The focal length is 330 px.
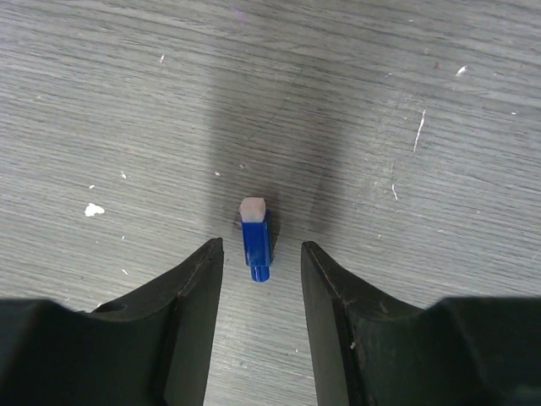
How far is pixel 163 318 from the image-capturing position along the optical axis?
6.5 centimetres

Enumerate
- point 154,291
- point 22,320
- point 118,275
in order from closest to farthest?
point 22,320 → point 154,291 → point 118,275

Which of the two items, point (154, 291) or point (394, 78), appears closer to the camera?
point (154, 291)

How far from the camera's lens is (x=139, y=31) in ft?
0.417

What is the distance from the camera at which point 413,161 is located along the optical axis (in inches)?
5.35

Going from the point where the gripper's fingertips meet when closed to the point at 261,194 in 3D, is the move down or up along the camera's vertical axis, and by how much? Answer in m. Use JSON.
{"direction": "up", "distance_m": 0.024}

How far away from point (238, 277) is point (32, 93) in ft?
0.412

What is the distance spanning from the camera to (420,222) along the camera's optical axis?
147mm

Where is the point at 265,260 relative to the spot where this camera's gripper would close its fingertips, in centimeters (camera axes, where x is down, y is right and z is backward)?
(0.6, 0.2, -0.1)

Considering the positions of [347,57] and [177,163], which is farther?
[177,163]

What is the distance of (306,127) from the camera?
0.135 m

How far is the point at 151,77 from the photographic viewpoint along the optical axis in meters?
0.134

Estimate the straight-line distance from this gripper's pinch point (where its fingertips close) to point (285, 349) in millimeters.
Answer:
76

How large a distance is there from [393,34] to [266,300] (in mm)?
133

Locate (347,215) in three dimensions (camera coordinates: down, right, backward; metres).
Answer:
(0.004, 0.036, -0.149)

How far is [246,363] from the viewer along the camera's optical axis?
0.647ft

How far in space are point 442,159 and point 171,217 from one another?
123 mm

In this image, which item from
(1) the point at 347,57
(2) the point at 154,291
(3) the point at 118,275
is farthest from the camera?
(3) the point at 118,275

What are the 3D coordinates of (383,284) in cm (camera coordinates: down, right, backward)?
(3.8, 5.8, -16.3)

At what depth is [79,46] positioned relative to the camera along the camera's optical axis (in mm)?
132

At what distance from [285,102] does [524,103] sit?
0.089m

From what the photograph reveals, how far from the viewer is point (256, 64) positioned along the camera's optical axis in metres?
0.128

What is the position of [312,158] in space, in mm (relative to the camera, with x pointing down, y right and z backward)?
(-20, 20, -140)

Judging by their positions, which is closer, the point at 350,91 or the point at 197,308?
the point at 197,308

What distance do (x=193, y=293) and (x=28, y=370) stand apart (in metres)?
0.056

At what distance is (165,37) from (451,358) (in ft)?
0.447

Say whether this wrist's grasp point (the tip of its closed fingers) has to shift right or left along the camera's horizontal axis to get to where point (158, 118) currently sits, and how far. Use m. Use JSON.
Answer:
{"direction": "left", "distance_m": 0.044}
